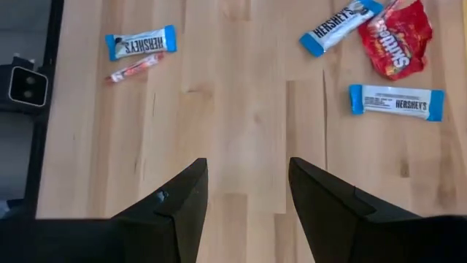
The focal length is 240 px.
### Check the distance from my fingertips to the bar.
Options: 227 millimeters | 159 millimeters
227 millimeters

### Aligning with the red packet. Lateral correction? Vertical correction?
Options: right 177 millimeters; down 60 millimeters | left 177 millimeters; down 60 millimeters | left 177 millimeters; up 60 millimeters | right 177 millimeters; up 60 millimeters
right 177 millimeters; up 60 millimeters

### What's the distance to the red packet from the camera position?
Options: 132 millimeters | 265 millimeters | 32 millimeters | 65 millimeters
265 millimeters

